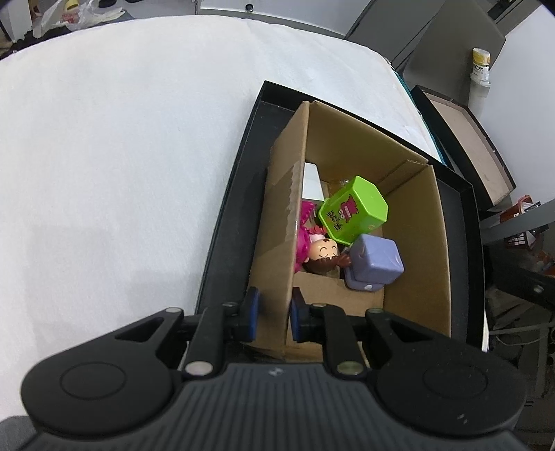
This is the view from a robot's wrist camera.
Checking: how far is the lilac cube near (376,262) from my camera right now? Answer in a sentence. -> It's 20 cm away.
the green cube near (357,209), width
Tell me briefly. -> 6 cm, roughly.
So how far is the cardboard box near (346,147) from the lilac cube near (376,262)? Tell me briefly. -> Close to 11 cm.
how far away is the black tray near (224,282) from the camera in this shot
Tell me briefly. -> Looks like 21 cm.
